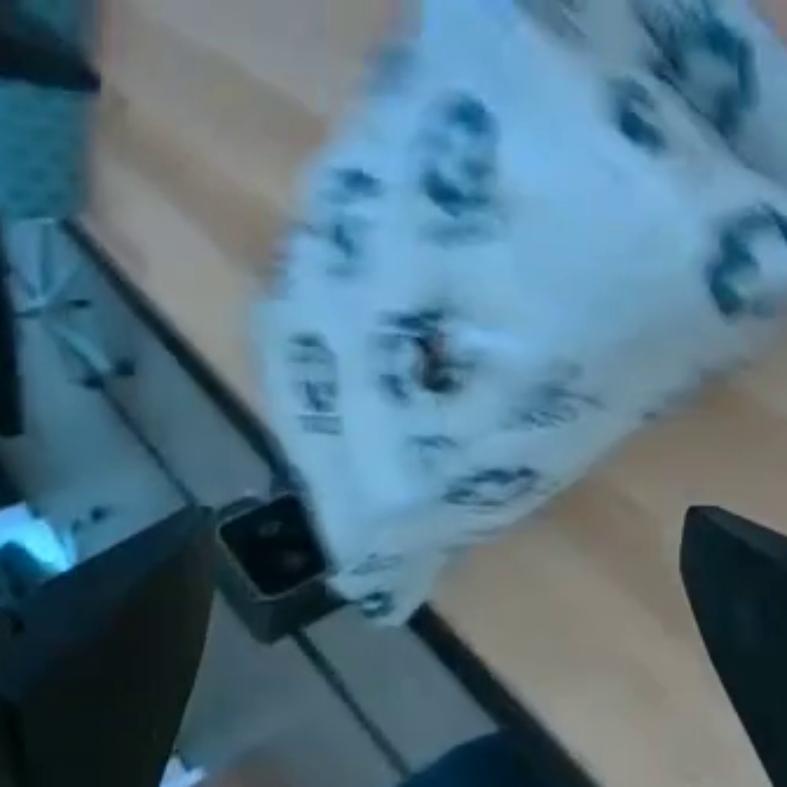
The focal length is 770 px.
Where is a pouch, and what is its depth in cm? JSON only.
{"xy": [542, 305], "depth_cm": 14.2}
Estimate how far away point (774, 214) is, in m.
0.114
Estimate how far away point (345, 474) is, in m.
0.206
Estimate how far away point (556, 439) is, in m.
0.162
